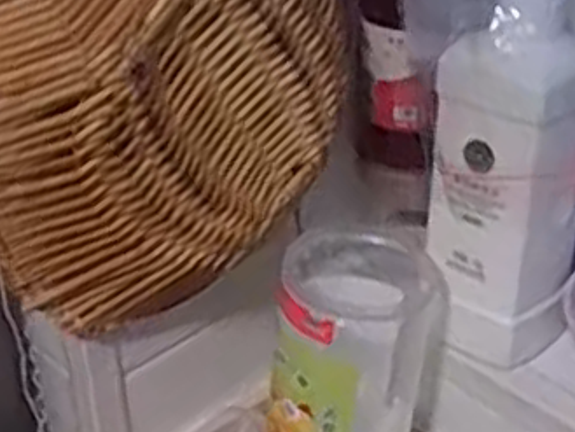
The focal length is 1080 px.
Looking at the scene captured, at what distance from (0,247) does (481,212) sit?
0.970 ft

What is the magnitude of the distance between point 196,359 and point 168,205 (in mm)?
180

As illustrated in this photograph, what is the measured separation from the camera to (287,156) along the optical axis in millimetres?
695

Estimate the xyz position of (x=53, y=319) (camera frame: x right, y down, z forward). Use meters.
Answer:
(-0.150, 0.066, 0.687)

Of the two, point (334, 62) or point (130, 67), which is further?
point (334, 62)

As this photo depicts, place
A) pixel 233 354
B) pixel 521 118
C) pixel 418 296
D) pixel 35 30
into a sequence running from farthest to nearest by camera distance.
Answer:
pixel 233 354 > pixel 418 296 > pixel 521 118 > pixel 35 30

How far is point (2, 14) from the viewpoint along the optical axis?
1.854 ft

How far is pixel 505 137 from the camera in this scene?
656 mm

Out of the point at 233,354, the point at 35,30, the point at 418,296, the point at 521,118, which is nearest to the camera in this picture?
the point at 35,30

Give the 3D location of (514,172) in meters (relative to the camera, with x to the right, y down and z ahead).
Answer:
(0.135, -0.026, 0.660)

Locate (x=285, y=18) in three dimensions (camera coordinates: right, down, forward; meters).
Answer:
(-0.001, -0.116, 0.638)

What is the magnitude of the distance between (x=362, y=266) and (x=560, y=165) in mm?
191

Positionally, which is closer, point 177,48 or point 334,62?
point 177,48

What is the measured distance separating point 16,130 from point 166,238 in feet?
0.415

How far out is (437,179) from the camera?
69.9 centimetres

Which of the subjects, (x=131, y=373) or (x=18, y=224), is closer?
(x=18, y=224)

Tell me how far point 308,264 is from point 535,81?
0.701ft

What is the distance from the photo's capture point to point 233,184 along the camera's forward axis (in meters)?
0.670

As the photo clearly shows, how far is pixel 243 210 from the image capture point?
2.248 feet

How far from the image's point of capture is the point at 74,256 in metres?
0.653

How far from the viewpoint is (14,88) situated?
57.0cm

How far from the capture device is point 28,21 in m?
0.572

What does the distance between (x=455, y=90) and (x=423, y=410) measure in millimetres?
241
